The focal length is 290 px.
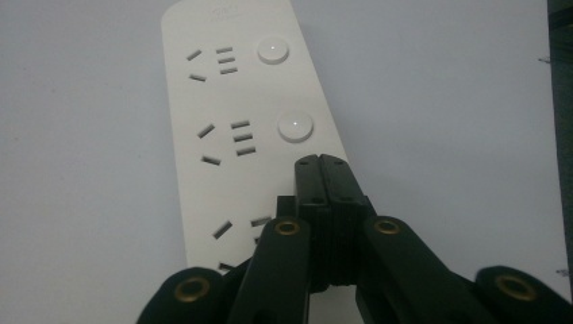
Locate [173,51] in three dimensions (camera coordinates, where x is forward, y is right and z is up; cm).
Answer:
(13.9, -5.3, 5.2)

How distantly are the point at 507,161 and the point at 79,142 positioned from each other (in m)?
0.225

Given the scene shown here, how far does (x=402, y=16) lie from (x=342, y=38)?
0.149ft

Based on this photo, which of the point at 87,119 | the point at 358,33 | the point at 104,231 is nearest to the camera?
the point at 104,231

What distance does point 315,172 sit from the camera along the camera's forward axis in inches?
3.47

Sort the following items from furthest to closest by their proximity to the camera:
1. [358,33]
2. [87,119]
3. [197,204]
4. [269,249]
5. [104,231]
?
1. [358,33]
2. [87,119]
3. [104,231]
4. [197,204]
5. [269,249]

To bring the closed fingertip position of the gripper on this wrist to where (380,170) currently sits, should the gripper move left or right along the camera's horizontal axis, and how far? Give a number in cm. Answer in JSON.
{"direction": "right", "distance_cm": 3.9}

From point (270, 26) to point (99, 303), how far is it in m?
0.149

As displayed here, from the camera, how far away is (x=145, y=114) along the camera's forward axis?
0.161 m

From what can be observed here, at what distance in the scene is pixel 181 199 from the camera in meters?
0.112

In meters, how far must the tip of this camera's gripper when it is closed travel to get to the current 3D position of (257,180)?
0.020

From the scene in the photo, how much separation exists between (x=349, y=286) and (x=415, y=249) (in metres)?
0.028

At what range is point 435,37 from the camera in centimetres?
18.5

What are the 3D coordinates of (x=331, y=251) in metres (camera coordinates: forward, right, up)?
(0.075, 0.012, -0.023)

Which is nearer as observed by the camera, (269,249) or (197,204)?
(269,249)

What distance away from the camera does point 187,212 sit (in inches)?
4.31

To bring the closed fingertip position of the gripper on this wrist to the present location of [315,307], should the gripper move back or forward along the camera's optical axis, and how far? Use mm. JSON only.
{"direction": "back", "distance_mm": 31}

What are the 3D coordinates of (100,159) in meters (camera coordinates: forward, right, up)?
(0.150, -0.096, 0.001)

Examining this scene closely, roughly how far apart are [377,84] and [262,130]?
8.5 centimetres

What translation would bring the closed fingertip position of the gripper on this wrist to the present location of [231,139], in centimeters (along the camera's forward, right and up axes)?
(0.9, -3.1, 1.6)

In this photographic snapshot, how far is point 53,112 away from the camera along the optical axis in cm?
16.1

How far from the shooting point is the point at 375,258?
0.207ft

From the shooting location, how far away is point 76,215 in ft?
0.457

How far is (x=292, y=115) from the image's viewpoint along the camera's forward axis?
0.124 metres

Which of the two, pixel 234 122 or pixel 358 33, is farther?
pixel 358 33

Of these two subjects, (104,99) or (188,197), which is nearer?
(188,197)

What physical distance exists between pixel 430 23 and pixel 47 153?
23.7 centimetres
